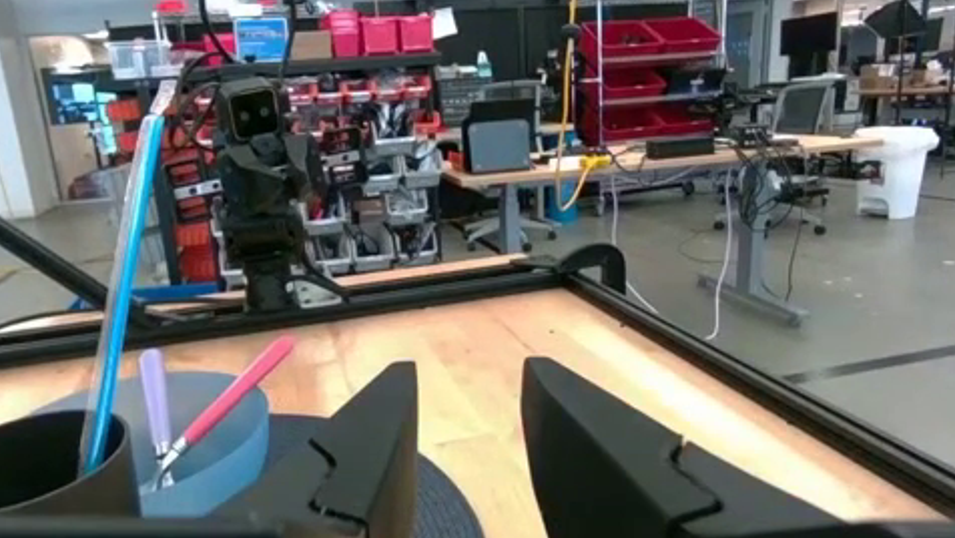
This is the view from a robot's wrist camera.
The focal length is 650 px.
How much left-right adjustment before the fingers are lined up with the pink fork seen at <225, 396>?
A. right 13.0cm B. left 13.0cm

B

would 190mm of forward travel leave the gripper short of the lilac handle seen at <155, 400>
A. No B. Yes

B

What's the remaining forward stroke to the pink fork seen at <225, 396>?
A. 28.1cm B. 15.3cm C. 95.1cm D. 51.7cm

A

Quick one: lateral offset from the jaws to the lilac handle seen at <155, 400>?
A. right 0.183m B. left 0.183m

B

